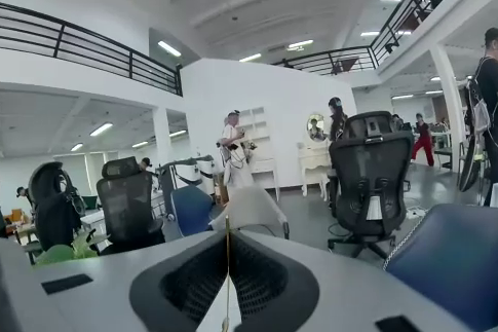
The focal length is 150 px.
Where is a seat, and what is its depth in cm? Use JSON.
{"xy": [250, 206], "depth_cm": 101.4}
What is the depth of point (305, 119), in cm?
289.9
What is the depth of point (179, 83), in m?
3.974
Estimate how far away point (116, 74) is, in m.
2.185
